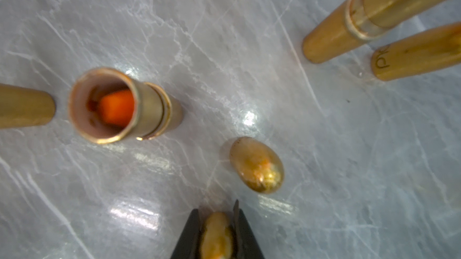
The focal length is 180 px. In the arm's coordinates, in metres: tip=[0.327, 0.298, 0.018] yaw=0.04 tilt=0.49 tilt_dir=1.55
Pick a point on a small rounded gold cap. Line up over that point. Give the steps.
Small rounded gold cap: pixel (216, 240)
Going straight down, the gripper lands at: (218, 218)
Offset right in the picture ≈ -0.002 m
Offset up in the picture ≈ 0.000 m
Picture right, in the arm's axes = (cos(yaw), sin(yaw)) = (cos(0.04), sin(0.04)) = (0.999, 0.040)
Picture up, in the arm's axes = (-sin(yaw), cos(yaw)) = (-0.040, 0.999)
Move = offset right × picture right + offset up × picture up = -0.002 × (0.999, 0.040) + 0.000 × (-0.040, 0.999) = (-0.002, 0.000) m
Goal = tip + move = (0.327, 0.298) + (-0.002, 0.000) = (0.325, 0.298) m
Length of the move = √((-0.002)² + 0.000²) = 0.002 m
Already lined up (within 0.02 m)? 0.002 < 0.02, so yes
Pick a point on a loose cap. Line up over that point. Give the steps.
Loose cap: pixel (256, 165)
Going straight down, the gripper lands at: (218, 218)
Offset right in the picture ≈ 0.012 m
Offset up in the picture ≈ 0.034 m
Picture right, in the arm's axes = (cos(yaw), sin(yaw)) = (cos(0.04), sin(0.04)) = (0.999, 0.040)
Picture up, in the arm's axes = (-sin(yaw), cos(yaw)) = (-0.040, 0.999)
Move = offset right × picture right + offset up × picture up = 0.012 × (0.999, 0.040) + 0.034 × (-0.040, 0.999) = (0.011, 0.034) m
Goal = tip + move = (0.327, 0.298) + (0.011, 0.034) = (0.338, 0.332) m
Length of the move = √(0.011² + 0.034²) = 0.036 m
Already lined up (within 0.02 m)? 0.036 ≥ 0.02, so no
